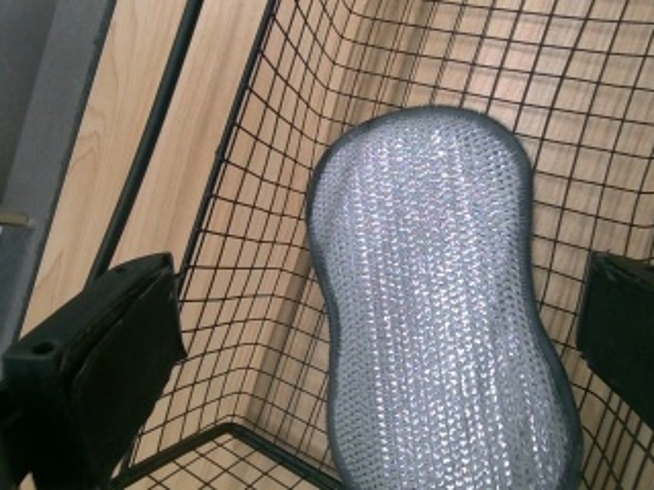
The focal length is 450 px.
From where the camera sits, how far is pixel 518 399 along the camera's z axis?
6.52 inches

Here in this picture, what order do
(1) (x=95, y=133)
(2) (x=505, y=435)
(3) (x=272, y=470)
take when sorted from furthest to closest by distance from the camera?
(1) (x=95, y=133)
(3) (x=272, y=470)
(2) (x=505, y=435)

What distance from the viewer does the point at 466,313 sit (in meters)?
0.174

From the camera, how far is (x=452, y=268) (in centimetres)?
17.7

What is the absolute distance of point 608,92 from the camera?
7.25 inches

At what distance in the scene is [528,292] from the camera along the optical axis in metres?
0.170

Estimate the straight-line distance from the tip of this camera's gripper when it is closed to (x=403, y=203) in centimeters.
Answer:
7.9

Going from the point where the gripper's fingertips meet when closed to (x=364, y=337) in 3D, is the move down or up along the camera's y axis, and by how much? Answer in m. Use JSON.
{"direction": "down", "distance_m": 0.032}

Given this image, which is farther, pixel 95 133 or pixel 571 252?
pixel 95 133

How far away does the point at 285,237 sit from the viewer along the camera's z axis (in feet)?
0.782

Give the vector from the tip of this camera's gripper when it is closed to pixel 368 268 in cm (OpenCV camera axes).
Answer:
(0.8, 0.2, 7.6)

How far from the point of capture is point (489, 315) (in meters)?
0.171

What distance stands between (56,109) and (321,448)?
1335 mm

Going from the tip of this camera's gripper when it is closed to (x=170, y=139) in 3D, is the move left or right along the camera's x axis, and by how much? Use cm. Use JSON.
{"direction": "left", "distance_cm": 10.9}

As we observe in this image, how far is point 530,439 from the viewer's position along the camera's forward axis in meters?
0.162

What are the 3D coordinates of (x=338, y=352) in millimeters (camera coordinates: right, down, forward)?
(5, 47, 195)

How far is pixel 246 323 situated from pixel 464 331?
12.1 cm

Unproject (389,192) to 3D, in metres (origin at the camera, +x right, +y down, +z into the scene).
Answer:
(0.026, -0.022, 0.188)

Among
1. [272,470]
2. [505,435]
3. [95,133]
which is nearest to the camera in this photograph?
[505,435]

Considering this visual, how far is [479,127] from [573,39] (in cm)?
6.1

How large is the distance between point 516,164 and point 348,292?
8.6 centimetres

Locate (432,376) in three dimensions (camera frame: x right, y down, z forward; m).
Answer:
(0.042, 0.053, 0.176)

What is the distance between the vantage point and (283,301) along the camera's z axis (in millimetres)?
237

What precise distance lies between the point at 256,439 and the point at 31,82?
1436 mm

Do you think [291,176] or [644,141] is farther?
[291,176]

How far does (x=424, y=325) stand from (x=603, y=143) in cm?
10.8
